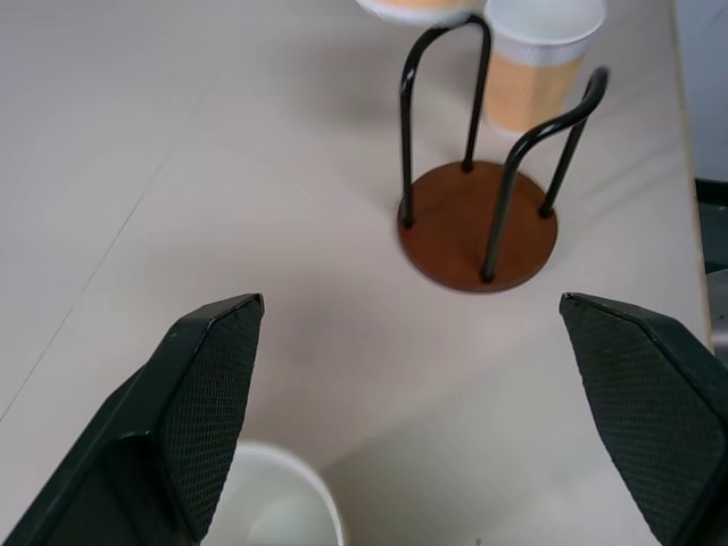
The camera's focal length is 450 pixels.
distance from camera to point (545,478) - 0.22 metres
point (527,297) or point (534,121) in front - point (527,297)
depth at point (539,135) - 0.18 metres
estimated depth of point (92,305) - 0.31 metres
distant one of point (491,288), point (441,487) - point (491,288)
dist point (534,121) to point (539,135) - 0.16 metres
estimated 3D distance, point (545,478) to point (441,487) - 0.05 metres
